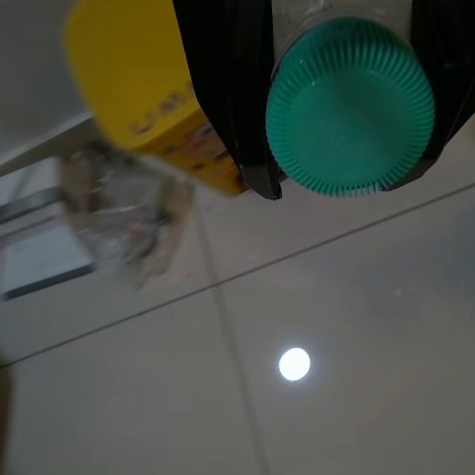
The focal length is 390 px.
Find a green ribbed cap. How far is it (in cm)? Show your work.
Location: (349, 107)
Endpoints: (267, 106), (434, 106)
Size in pixels = 434 - 267 = 167 px
Real size ≈ 2.9 cm
Depth = focal length × real size / size in pixels = 390 × 2.9 / 167 = 6.8 cm
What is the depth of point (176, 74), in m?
0.407
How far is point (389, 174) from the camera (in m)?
0.074
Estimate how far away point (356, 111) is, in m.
0.066
